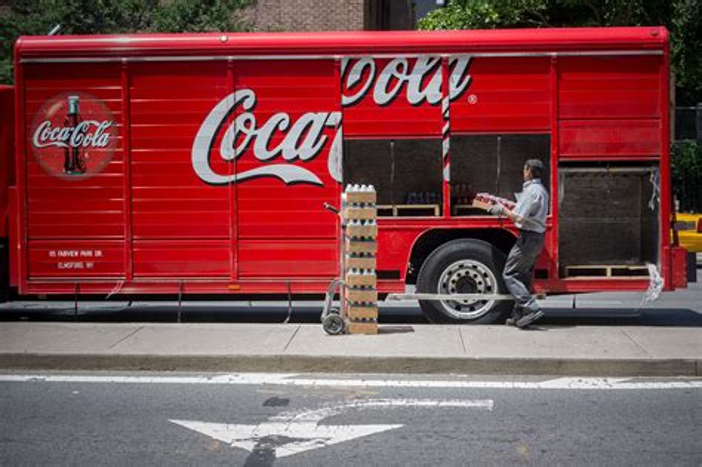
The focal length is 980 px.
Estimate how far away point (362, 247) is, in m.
9.984
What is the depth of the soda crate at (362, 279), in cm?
999.2
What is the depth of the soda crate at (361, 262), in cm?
1001.2
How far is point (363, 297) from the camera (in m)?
9.977
